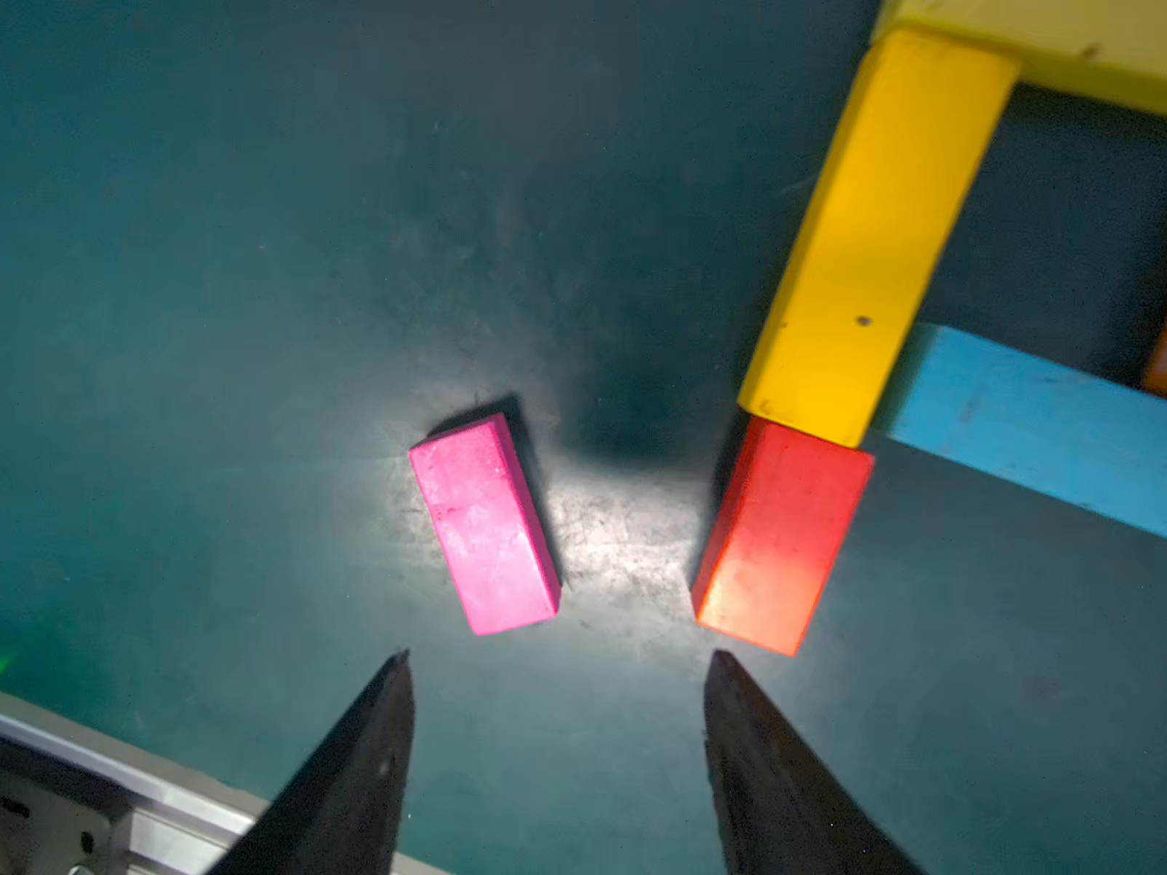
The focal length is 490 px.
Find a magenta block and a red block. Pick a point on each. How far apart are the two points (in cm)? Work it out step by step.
Magenta block: at (467, 469), depth ≈ 14.6 cm
Red block: at (793, 496), depth ≈ 13.6 cm
Difference across the image ≈ 9.2 cm
Depth difference = 14.6 - 13.6 = 1.0 cm
Total distance = sqrt(difference across the image^2 + depth difference^2) = sqrt(9.2^2 + 1.0^2) = 9.3 cm
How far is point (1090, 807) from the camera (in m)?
0.154
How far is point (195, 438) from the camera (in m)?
0.175
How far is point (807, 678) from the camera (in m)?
0.159
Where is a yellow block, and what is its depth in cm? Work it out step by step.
Location: (934, 86)
Opposite edges: (810, 204), (937, 258)
Apparent span = sqrt((937 - 810)^2 + (258 - 204)^2) = 138 px
Real span ≈ 3.3 cm
Distance = focal length * real span / apparent span = 490 * 3.3 / 138 = 11.7 cm
